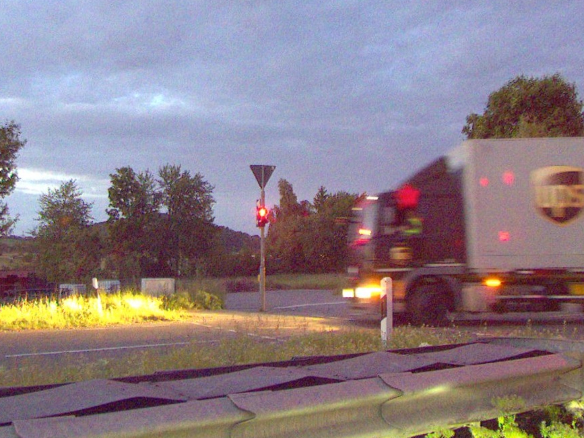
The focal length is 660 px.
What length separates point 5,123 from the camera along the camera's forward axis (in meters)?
16.0

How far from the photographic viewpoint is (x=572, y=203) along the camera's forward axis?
51.7ft

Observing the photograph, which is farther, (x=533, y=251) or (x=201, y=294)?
(x=201, y=294)

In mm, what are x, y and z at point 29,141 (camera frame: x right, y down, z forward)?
(-7209, -2078, 17401)

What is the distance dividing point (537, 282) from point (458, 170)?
3.06 metres

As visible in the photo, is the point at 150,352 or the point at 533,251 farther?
the point at 533,251

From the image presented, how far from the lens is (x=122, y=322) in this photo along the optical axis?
15199mm

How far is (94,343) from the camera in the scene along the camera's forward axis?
11315mm

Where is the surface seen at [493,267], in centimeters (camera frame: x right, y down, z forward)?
(431, 104, 1549)

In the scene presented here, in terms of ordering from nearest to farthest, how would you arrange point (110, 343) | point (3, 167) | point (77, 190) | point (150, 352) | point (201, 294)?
point (150, 352), point (110, 343), point (3, 167), point (201, 294), point (77, 190)

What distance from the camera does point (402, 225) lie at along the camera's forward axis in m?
15.2

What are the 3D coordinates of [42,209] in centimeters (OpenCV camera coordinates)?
(-2733, -103, 6955)

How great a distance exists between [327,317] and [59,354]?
9.16 m

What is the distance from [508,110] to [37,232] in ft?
155

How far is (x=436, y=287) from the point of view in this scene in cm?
1550

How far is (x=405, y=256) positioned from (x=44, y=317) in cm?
832

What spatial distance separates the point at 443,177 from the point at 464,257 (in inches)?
69.6

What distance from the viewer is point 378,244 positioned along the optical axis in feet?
51.9

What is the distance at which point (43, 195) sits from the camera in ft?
233

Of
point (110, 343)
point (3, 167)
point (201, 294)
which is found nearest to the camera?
point (110, 343)

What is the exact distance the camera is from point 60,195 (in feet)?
235

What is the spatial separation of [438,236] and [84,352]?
28.3ft
